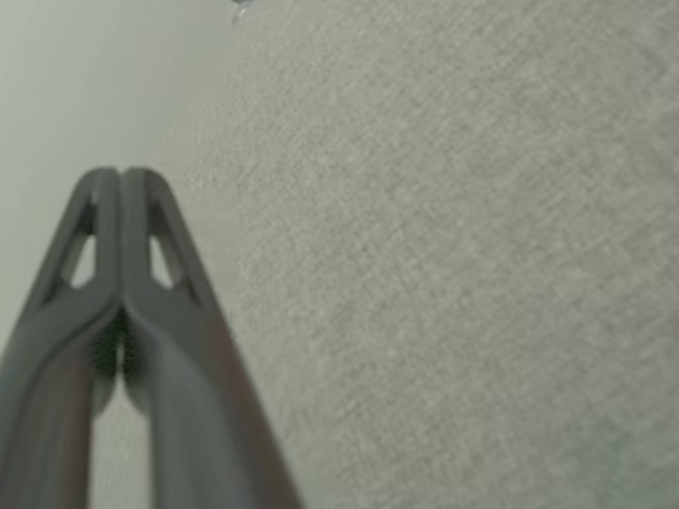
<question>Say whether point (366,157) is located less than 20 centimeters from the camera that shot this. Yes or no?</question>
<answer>No</answer>
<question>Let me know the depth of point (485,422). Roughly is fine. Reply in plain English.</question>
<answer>The photo places point (485,422) at a depth of 18 centimeters.</answer>
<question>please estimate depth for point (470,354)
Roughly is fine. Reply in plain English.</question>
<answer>The depth of point (470,354) is 19 centimeters.</answer>
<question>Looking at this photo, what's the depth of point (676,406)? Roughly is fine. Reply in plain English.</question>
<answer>The distance between the camera and point (676,406) comes out to 16 centimeters.</answer>
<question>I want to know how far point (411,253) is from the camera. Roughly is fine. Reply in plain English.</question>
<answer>Looking through the camera, point (411,253) is about 21 centimeters away.</answer>
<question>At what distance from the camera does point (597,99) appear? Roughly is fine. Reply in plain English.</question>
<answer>From the lens, point (597,99) is about 18 centimeters away.</answer>
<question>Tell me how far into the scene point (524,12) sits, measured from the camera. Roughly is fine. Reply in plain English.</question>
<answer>Relative to the camera, point (524,12) sits at a depth of 21 centimeters.</answer>
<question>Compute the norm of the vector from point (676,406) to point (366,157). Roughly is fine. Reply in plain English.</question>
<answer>Taking depth into account, point (676,406) and point (366,157) are 11 centimeters apart.</answer>
